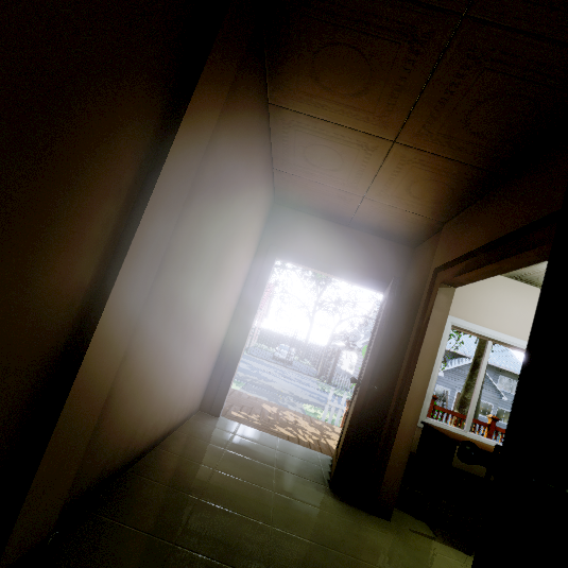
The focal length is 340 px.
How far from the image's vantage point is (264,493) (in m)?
2.56

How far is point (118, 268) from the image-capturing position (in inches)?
49.1

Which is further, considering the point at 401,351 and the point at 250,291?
the point at 250,291

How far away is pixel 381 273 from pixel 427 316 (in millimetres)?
1250

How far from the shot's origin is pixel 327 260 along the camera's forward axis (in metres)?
4.37

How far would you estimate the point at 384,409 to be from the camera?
346 cm

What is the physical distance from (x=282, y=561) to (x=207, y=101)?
2385mm

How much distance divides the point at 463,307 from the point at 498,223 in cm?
212

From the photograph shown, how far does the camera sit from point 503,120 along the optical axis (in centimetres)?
206

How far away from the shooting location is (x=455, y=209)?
3.19 meters

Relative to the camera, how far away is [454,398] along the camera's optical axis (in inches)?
1209

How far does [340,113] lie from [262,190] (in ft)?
4.04

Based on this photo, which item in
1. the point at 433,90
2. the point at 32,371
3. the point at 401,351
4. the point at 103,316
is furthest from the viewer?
the point at 401,351

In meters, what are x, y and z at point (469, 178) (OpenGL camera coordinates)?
(1.45, 0.82, -2.69)

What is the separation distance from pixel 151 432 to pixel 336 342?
1398 inches

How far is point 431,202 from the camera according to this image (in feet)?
10.5

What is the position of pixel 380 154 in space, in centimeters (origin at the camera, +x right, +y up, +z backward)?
(78, 104, -277)

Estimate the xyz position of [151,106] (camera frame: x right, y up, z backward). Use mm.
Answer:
(-466, 621, -1205)

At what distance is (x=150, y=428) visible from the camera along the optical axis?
239cm

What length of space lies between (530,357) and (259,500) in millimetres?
2205

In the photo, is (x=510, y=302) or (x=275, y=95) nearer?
(x=275, y=95)

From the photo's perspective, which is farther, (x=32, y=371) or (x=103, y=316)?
(x=103, y=316)

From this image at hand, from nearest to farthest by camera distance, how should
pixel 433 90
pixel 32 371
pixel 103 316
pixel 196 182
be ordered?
pixel 32 371, pixel 103 316, pixel 196 182, pixel 433 90
